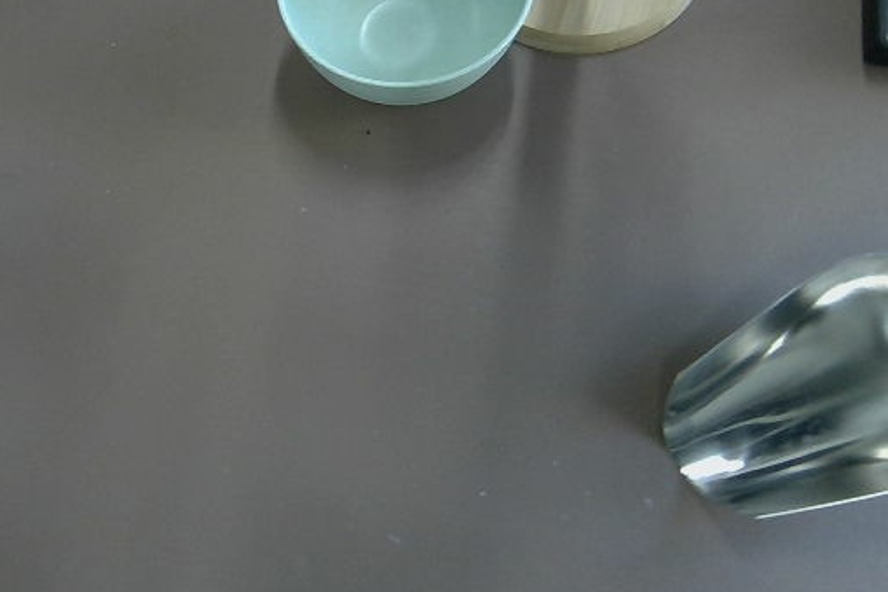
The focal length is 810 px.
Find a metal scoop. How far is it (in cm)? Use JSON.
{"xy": [792, 413], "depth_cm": 35.7}
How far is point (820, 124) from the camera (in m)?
0.43
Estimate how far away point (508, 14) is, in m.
0.43
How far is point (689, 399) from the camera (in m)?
0.37
